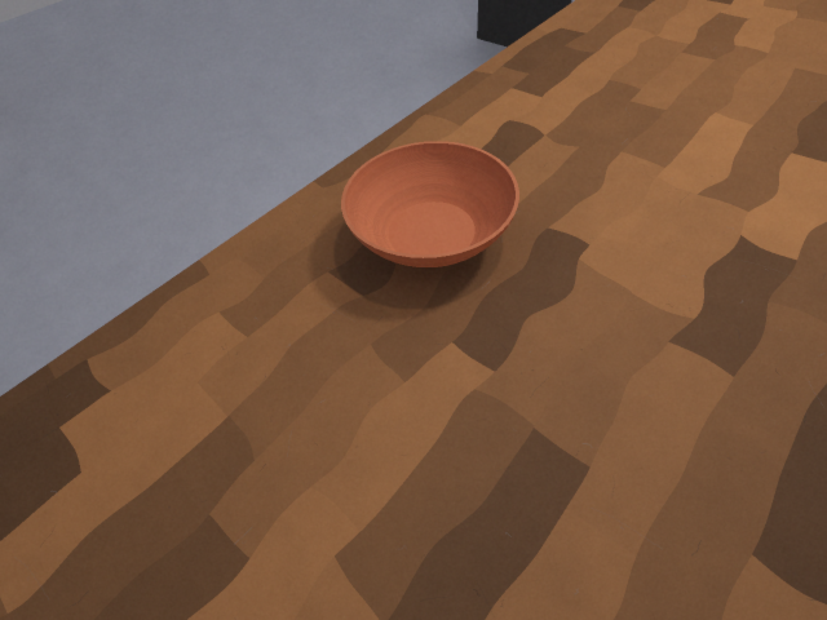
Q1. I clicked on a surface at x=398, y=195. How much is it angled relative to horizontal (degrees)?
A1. approx. 44 degrees

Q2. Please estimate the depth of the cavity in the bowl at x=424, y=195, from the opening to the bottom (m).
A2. approx. 0.045 m

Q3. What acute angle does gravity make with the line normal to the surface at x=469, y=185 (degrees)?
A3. approx. 48 degrees

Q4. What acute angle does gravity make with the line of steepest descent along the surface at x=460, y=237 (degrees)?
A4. approx. 90 degrees

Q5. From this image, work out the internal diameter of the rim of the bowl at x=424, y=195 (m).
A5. approx. 0.150 m

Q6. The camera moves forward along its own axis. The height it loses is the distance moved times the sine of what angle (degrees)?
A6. approx. 53 degrees

